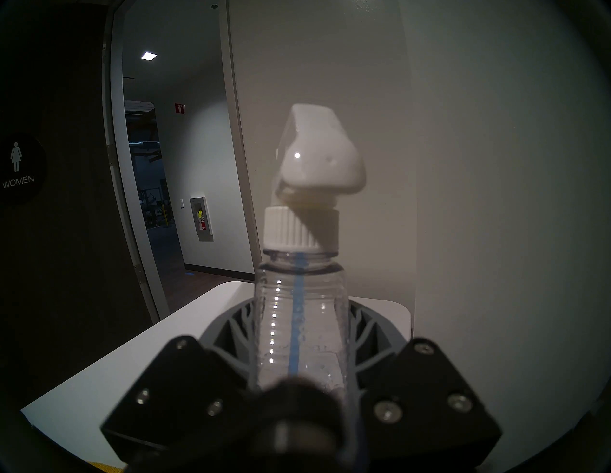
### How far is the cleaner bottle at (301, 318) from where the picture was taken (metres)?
approx. 0.093 metres

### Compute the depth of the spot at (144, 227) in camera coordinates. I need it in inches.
approx. 48.1 inches

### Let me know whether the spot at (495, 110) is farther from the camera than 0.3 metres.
no

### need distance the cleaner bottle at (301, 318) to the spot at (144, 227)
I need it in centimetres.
approx. 144.6 centimetres

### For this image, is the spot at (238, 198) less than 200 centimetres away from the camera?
no

